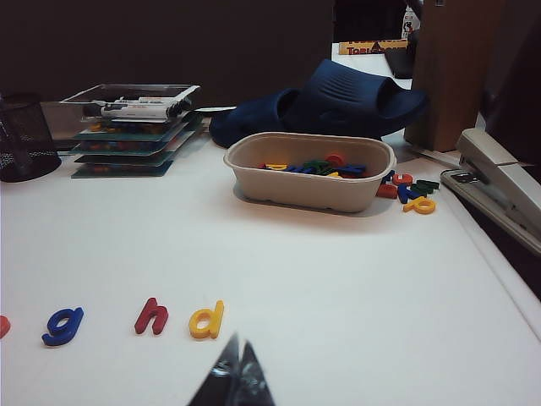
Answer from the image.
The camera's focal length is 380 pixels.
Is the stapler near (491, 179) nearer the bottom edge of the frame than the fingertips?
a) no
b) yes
a) no
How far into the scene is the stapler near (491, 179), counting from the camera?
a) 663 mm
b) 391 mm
b) 391 mm
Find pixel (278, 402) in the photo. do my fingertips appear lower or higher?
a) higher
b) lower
a) higher
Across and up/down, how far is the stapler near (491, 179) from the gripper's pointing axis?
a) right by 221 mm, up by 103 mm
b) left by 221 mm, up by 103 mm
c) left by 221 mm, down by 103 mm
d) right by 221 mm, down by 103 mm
d) right by 221 mm, down by 103 mm
